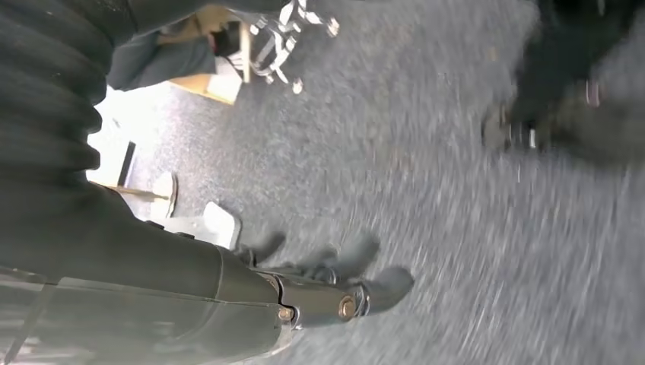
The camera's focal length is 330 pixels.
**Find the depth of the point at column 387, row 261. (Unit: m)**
0.72 meters.

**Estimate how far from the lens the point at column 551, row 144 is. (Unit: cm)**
51 centimeters.

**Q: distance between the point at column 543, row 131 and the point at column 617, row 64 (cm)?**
12 centimeters.

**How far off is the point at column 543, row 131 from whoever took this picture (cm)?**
52 centimeters.

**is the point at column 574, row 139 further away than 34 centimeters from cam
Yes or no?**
Yes.

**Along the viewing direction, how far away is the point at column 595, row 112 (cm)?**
47 centimeters.

